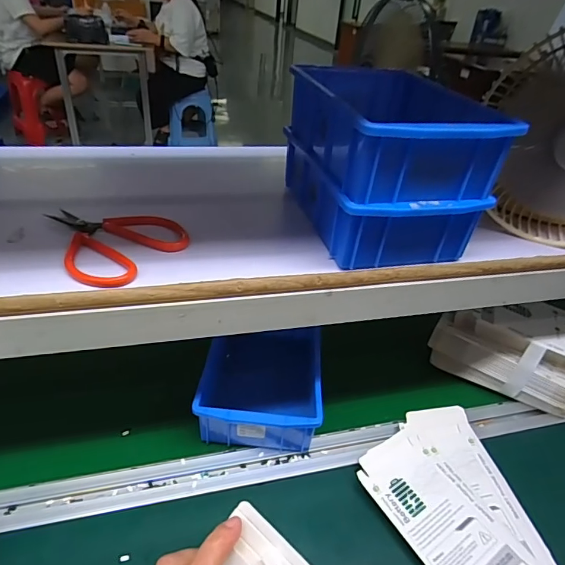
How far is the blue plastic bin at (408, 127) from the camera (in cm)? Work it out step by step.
Edge pixels: (290, 117), (527, 133)
Physical span: about 21.0 cm
Span in pixels = sqrt((527 - 290)^2 + (133 - 117)^2) = 238 px
Focal length: about 430 px
Depth = focal length * physical span / span in pixels = 430 * 21.0 / 238 = 37.9 cm
